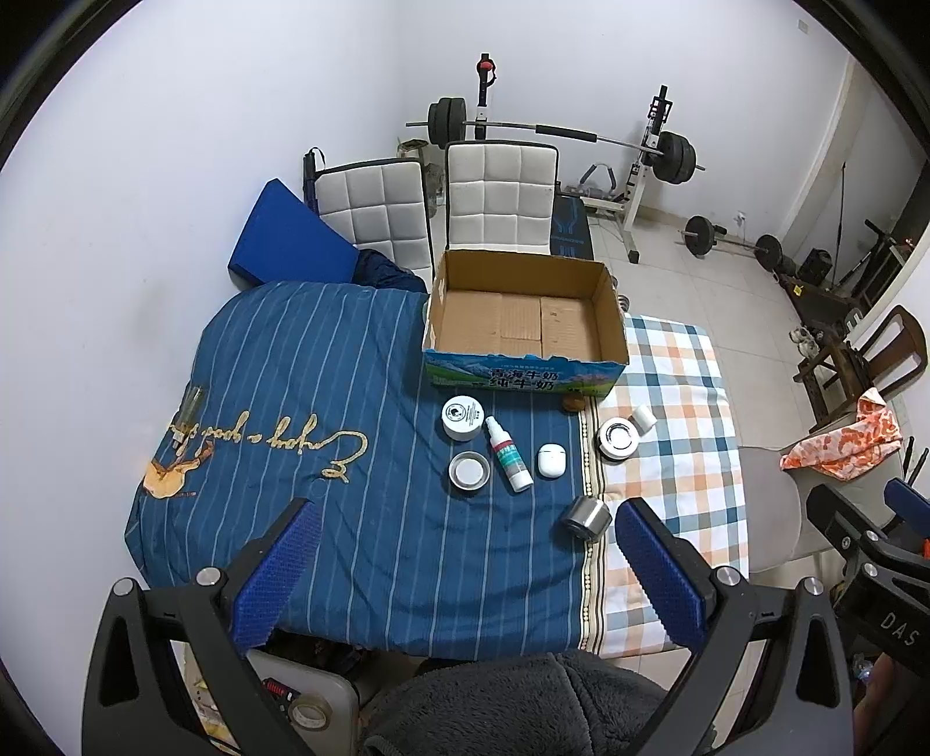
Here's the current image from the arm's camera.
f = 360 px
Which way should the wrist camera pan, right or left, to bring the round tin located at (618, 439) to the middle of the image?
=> Right
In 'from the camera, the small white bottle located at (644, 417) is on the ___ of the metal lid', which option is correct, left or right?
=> Right
